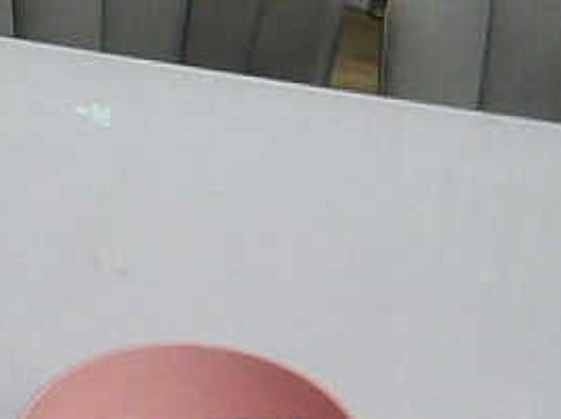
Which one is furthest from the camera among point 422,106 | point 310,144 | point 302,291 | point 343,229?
point 422,106

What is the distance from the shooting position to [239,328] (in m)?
0.566

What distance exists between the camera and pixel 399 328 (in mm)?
583

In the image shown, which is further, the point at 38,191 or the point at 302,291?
the point at 38,191

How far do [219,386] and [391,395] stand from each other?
0.423ft

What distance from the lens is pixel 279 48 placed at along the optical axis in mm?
1362

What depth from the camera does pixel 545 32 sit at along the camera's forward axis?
130.7cm

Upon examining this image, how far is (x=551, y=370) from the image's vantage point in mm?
560

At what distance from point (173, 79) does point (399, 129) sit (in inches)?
8.38

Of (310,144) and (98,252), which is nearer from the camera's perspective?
(98,252)

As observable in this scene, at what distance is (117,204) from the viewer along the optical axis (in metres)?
0.689

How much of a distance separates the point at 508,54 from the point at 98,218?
0.782 metres

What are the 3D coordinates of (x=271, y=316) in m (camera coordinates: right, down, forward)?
(-0.005, 0.060, 0.580)

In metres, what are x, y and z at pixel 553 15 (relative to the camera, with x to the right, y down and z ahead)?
(0.327, -0.235, 1.303)

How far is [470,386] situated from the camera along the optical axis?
0.538m

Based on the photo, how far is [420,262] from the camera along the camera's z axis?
0.657 metres

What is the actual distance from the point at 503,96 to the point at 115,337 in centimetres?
88.7

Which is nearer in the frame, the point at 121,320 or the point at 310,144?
the point at 121,320

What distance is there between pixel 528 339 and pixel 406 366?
80mm

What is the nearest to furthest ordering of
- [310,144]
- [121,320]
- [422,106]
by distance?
[121,320] < [310,144] < [422,106]

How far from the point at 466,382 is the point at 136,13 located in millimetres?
1026

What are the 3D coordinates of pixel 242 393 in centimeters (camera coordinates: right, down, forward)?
(-1.6, 7.6, 42.5)

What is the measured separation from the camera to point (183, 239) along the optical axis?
0.652 meters
